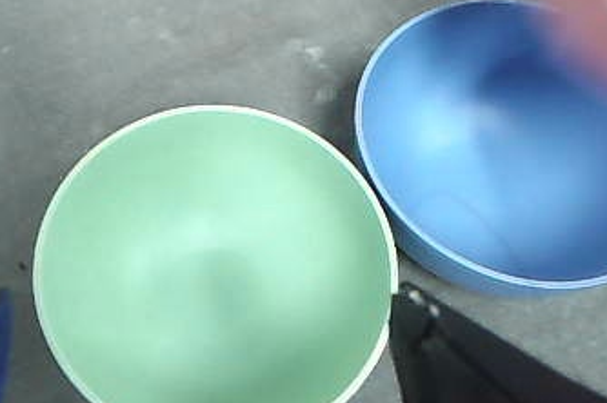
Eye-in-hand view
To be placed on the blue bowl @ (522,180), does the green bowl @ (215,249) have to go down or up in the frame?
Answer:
up
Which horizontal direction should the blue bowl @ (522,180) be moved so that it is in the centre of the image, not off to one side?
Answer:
left
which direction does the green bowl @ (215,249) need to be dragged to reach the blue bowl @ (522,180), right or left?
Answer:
right
